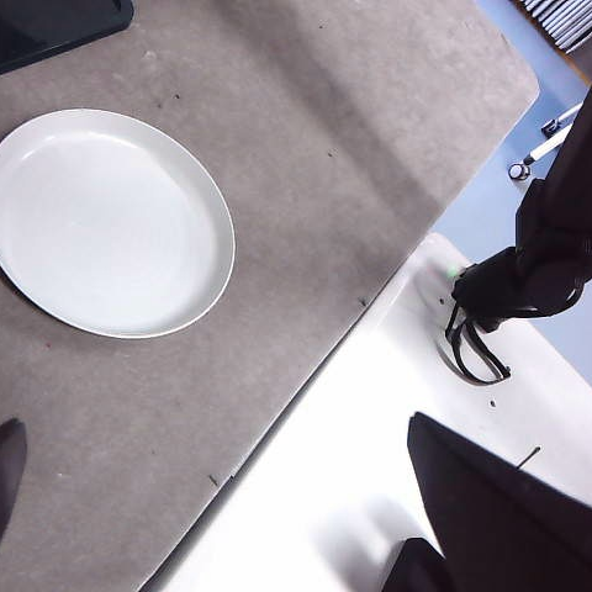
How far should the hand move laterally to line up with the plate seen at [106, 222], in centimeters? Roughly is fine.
Maybe 8 cm left.

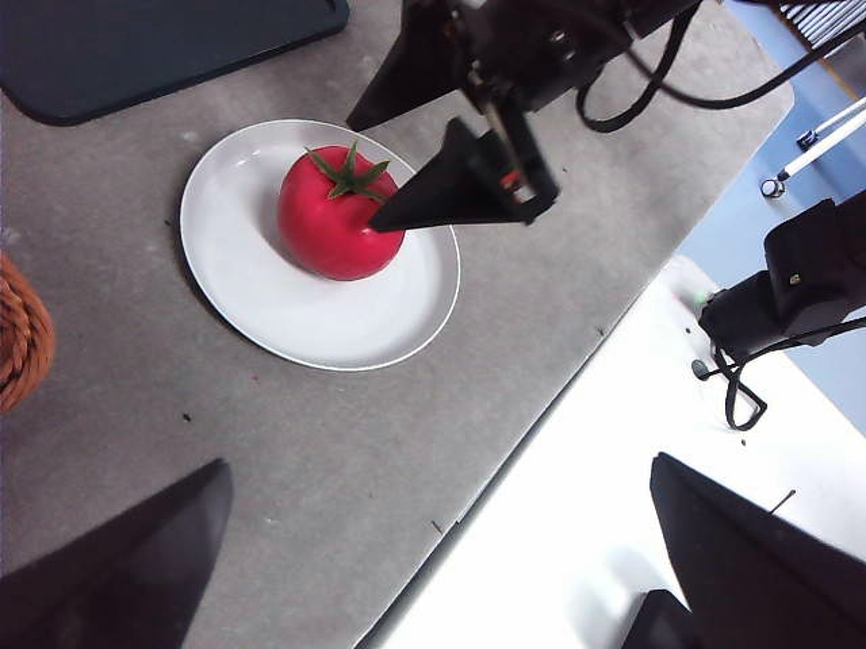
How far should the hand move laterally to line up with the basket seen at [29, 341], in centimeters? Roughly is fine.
Maybe 18 cm left.

